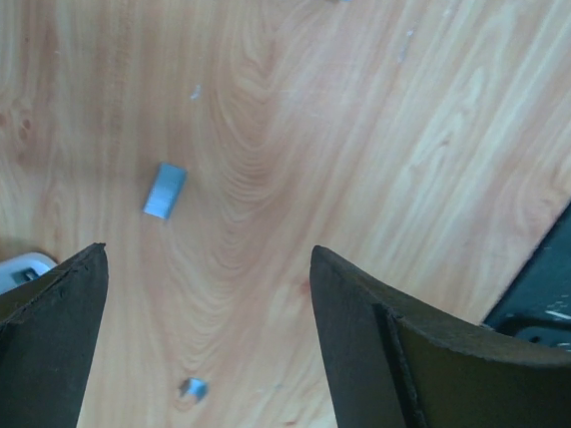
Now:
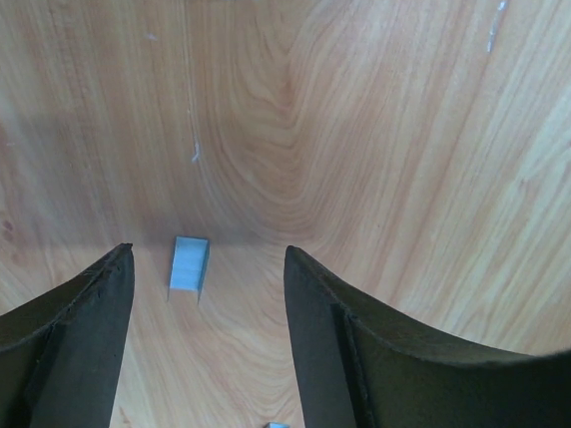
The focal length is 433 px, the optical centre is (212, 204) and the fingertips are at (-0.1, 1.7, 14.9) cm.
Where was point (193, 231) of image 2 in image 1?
[175, 160]
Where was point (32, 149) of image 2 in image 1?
[73, 60]
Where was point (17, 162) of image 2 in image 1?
[57, 69]
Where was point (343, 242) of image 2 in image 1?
[286, 194]
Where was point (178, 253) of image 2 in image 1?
[159, 178]
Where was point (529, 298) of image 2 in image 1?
[411, 270]
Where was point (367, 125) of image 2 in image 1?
[318, 98]
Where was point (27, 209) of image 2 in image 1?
[49, 112]
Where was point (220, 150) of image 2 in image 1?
[213, 93]
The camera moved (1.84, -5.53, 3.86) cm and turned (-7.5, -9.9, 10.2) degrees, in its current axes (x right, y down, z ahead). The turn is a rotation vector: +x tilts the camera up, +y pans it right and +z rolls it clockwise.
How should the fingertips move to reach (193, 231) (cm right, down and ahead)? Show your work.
In image 1: (175, 160)
Lens distortion: small
With the camera's turn undone = (175, 160) rotated by (7.5, 9.9, -10.2) degrees = (237, 103)
Disparity in y = 103 - 231 = -128 px
Pixels from centre = 103 - 204 = -101 px
Depth = (focal length * move down - pixels from centre * move ahead) / disparity = (433 * (-5.53) - (-101) * 3.86) / (-128) = (-2394.49 - (-389.86)) / (-128) = -2004.63 / (-128) = 15.7 cm
Right of the camera = (x - centre x) * depth / focal length = (193 - 212) * 15.7 / 433 = -0.7 cm
Down from the camera = (y - centre y) * depth / focal length = (231 - 204) * 15.7 / 433 = 1.0 cm
From the fingertips = (right, down, depth) - fingertips = (-0.7, 1.0, 15.7) - (-0.1, 1.7, 14.9) = (-0.6, -0.7, 0.8) cm
Between the fingers? maybe
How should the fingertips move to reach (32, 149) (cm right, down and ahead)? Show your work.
In image 1: (73, 60)
Lens distortion: small
With the camera's turn undone = (73, 60) rotated by (7.5, 9.9, -10.2) degrees = (119, 23)
Disparity in y = 23 - 149 = -126 px
Pixels from centre = 23 - 204 = -181 px
Depth = (focal length * move down - pixels from centre * move ahead) / disparity = (433 * (-5.53) - (-181) * 3.86) / (-126) = (-2394.49 - (-698.66)) / (-126) = -1695.83 / (-126) = 13.5 cm
Right of the camera = (x - centre x) * depth / focal length = (32 - 212) * 13.5 / 433 = -5.6 cm
Down from the camera = (y - centre y) * depth / focal length = (149 - 204) * 13.5 / 433 = -1.7 cm
From the fingertips = (right, down, depth) - fingertips = (-5.6, -1.7, 13.5) - (-0.1, 1.7, 14.9) = (-5.5, -3.4, -1.4) cm
Between the fingers? no
